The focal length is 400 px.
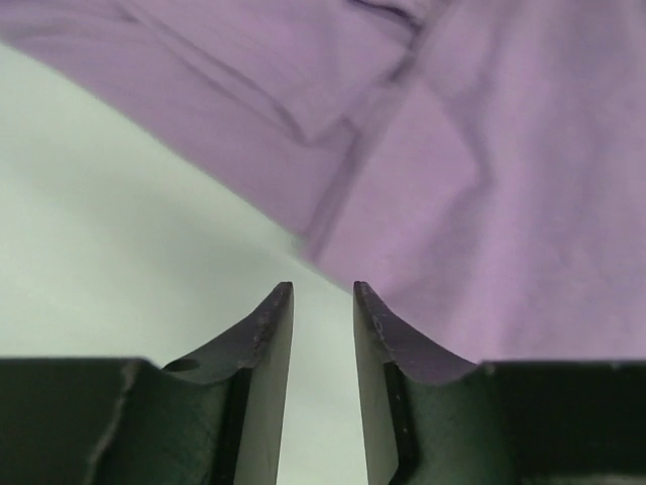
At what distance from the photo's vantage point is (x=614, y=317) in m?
0.207

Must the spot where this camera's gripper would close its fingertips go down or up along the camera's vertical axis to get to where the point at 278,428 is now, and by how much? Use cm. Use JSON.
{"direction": "down", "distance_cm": 3.2}

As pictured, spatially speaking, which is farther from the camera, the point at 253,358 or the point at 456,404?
the point at 253,358

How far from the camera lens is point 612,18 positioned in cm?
19.0

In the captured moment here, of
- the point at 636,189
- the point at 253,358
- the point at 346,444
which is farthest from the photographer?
the point at 346,444

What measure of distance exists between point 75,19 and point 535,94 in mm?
257

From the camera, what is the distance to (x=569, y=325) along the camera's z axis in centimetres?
21.0

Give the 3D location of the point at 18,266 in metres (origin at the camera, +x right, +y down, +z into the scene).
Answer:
(-0.196, 0.016, 0.247)

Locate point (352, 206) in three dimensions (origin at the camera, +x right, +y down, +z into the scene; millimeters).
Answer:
(15, -19, 214)

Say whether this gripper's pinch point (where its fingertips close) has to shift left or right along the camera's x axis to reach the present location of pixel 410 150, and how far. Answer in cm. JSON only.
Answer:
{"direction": "right", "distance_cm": 4.7}

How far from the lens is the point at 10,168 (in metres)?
0.240

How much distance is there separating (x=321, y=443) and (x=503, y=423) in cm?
23.9

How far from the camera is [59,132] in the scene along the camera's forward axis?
0.233m

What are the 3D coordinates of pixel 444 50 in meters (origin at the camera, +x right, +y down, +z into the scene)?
(0.062, -0.098, 0.199)

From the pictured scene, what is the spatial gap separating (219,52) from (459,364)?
206 mm

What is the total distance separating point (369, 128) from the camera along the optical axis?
0.684 feet

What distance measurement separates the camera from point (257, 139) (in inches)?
8.53

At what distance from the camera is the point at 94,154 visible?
9.13 inches

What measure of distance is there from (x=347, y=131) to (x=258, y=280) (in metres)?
0.098

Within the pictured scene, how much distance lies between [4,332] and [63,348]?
4.2 centimetres

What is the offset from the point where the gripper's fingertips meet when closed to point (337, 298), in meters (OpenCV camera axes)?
(0.009, 0.015, 0.077)

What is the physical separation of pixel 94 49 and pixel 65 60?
0.020 metres

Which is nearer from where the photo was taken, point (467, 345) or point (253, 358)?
point (253, 358)

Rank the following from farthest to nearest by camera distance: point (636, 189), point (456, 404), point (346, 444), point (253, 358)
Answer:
point (346, 444) → point (636, 189) → point (253, 358) → point (456, 404)

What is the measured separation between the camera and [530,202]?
0.669 ft

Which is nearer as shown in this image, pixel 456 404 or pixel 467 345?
pixel 456 404

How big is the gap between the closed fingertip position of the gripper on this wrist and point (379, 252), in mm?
72
